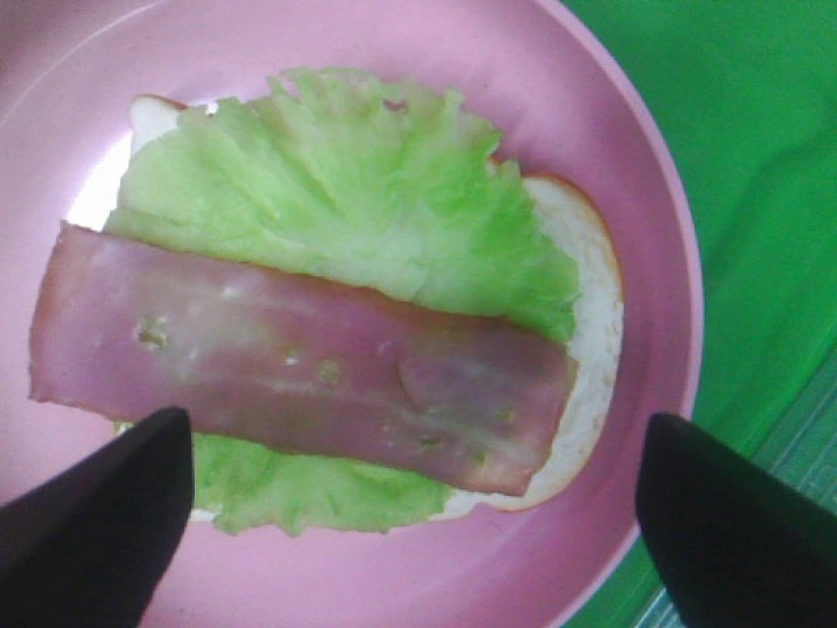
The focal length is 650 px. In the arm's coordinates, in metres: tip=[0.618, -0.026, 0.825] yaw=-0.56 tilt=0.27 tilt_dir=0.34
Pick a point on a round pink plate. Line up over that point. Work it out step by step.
Round pink plate: pixel (530, 68)
Where the gripper would land: (389, 397)
Error right in the picture ≈ 0.039 m
Error up in the picture ≈ 0.080 m
Picture right, in the arm's axes = (cos(yaw), sin(yaw)) = (cos(-0.56), sin(-0.56)) = (0.847, -0.531)
Picture up, in the arm's axes = (-sin(yaw), cos(yaw)) = (0.531, 0.847)
Move = error right × picture right + error up × picture up = 0.039 × (0.847, -0.531) + 0.080 × (0.531, 0.847) = (0.076, 0.047) m
New position = tip + move = (0.618, -0.026) + (0.076, 0.047) = (0.694, 0.021) m
Distance to move = √(0.076² + 0.047²) = 0.089 m
Lined up before moving (within 0.02 m)? 0.089 ≥ 0.02, so no
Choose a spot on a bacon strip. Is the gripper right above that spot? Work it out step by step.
Bacon strip: pixel (292, 363)
Where the gripper would land: (389, 397)
Error right in the picture ≈ -0.023 m
Error up in the picture ≈ 0.008 m
Picture right, in the arm's axes = (cos(yaw), sin(yaw)) = (cos(-0.56), sin(-0.56)) = (0.847, -0.531)
Picture up, in the arm's axes = (-sin(yaw), cos(yaw)) = (0.531, 0.847)
Move = error right × picture right + error up × picture up = -0.023 × (0.847, -0.531) + 0.008 × (0.531, 0.847) = (-0.015, 0.019) m
New position = tip + move = (0.618, -0.026) + (-0.015, 0.019) = (0.603, -0.007) m
Distance to move = √((-0.015)² + 0.019²) = 0.024 m
Lined up (within 0.02 m)? 0.024 ≥ 0.02, so no
